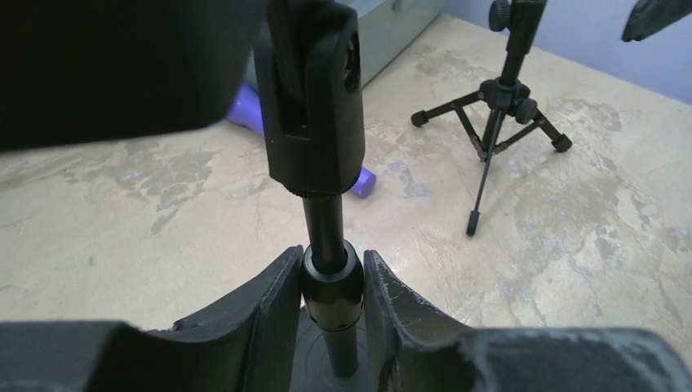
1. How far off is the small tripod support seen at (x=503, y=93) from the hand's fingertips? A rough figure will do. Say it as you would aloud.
Twenty-three centimetres
